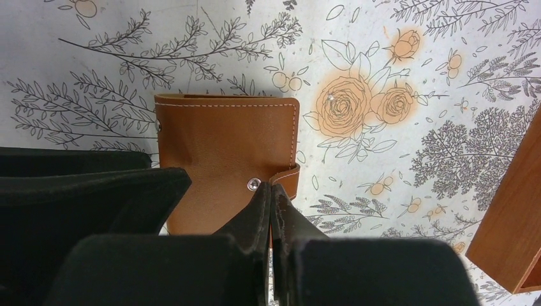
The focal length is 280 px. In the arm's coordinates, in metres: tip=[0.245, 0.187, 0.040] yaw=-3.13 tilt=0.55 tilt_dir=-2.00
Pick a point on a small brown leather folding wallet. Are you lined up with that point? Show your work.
Small brown leather folding wallet: pixel (228, 135)
Going straight down, the gripper lands at: (263, 174)
Error right in the picture: about -0.020 m
Error up in the picture: about 0.027 m
Picture right, in the arm's axes = (cos(yaw), sin(yaw)) = (cos(-3.13), sin(-3.13)) = (-1.000, -0.012)
Picture up, in the arm's axes = (-sin(yaw), cos(yaw)) = (0.012, -1.000)
Move = error right * picture right + error up * picture up = -0.020 * (-1.000, -0.012) + 0.027 * (0.012, -1.000) = (0.020, -0.027) m
Target = tip + move = (0.245, 0.187) + (0.020, -0.027) = (0.265, 0.160) m
Distance to move = sqrt(0.020^2 + (-0.027)^2) = 0.034 m
Lined up (within 0.02 m)? 0.034 >= 0.02, so no
